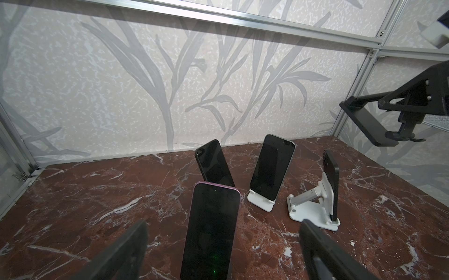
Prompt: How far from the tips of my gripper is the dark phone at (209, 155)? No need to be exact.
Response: Roughly 235 millimeters.

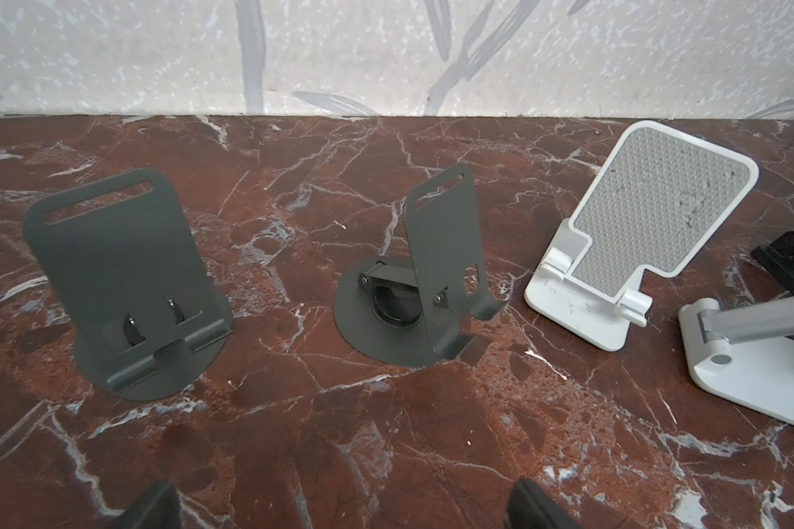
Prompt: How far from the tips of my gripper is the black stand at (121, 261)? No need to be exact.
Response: Roughly 137 millimeters.

